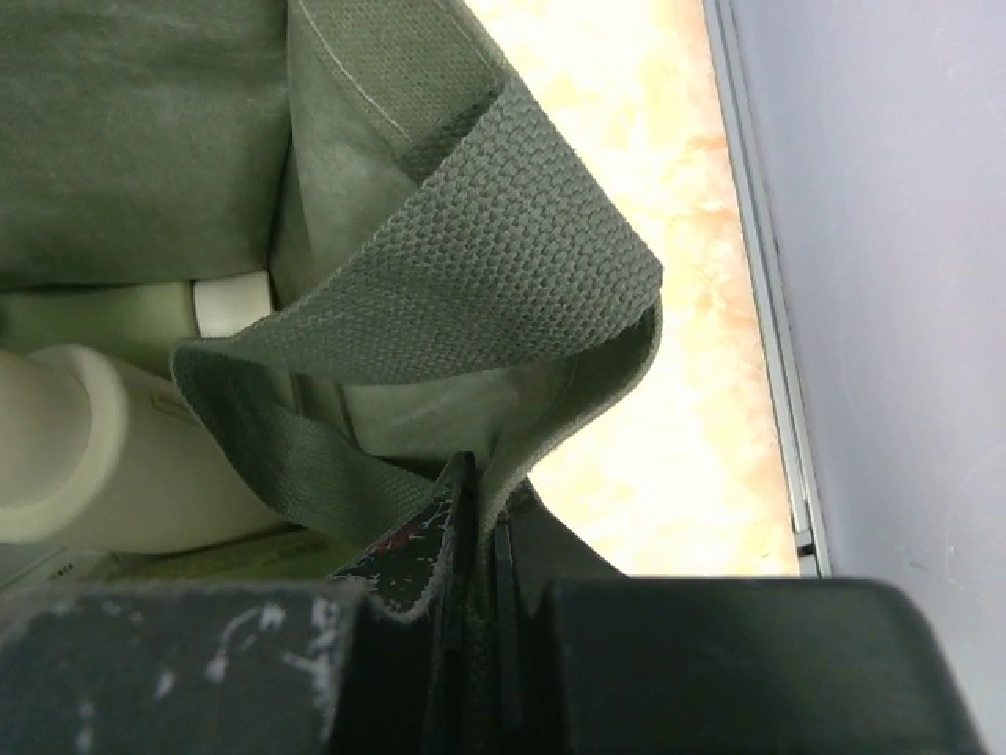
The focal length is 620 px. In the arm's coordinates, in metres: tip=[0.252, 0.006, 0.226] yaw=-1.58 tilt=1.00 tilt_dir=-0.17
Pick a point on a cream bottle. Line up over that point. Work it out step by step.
Cream bottle: pixel (95, 447)
Spot straight below the gripper: (487, 466)
Error right in the picture ≈ -0.112 m
Error up in the picture ≈ 0.004 m
Picture right, in the arm's axes = (cos(yaw), sin(yaw)) = (cos(-1.58), sin(-1.58)) = (-0.009, -1.000)
Picture up, in the arm's axes = (-sin(yaw), cos(yaw)) = (1.000, -0.009)
Move = error right × picture right + error up × picture up = -0.112 × (-0.009, -1.000) + 0.004 × (1.000, -0.009) = (0.005, 0.112) m
Target = tip + move = (0.252, 0.006) + (0.005, 0.112) = (0.257, 0.118) m
Length of the move = √(0.005² + 0.112²) = 0.112 m
Lined up to begin with (within 0.02 m)? 0.112 ≥ 0.02, so no
